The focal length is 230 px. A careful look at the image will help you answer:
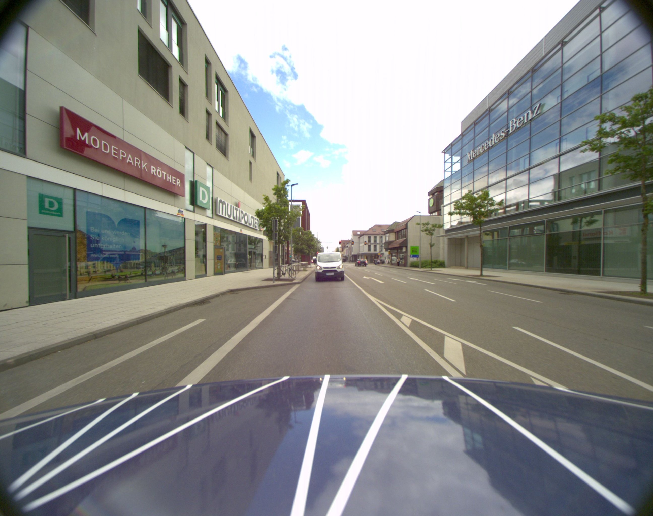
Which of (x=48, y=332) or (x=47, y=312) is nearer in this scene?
(x=48, y=332)

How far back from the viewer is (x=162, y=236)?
38.2 feet

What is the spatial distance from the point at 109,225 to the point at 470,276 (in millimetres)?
22254

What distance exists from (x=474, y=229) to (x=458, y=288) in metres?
15.9

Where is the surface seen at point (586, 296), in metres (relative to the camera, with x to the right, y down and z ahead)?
(11.13, 1.54, 9.87)

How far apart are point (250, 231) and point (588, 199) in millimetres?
26344

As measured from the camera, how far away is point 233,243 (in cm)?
2049

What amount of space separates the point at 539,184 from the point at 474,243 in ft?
33.1

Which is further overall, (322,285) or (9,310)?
(322,285)

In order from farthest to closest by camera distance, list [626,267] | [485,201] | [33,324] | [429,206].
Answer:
1. [429,206]
2. [485,201]
3. [626,267]
4. [33,324]

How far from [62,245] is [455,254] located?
36037mm

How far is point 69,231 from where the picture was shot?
746 cm

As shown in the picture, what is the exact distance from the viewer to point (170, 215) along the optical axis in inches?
476

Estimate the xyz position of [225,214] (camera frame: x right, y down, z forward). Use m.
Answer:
(-8.02, -3.65, 17.96)

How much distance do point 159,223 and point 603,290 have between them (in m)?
21.6

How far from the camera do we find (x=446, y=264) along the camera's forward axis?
108ft

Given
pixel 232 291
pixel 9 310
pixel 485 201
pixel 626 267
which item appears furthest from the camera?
pixel 485 201

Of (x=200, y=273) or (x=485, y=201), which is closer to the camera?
(x=200, y=273)

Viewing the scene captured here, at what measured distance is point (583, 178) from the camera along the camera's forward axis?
16.7 meters

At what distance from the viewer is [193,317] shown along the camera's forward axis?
6874 mm

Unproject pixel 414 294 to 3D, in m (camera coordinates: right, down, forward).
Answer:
(3.77, 1.47, 9.93)

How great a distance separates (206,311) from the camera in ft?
24.8

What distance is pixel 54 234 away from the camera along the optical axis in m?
7.04
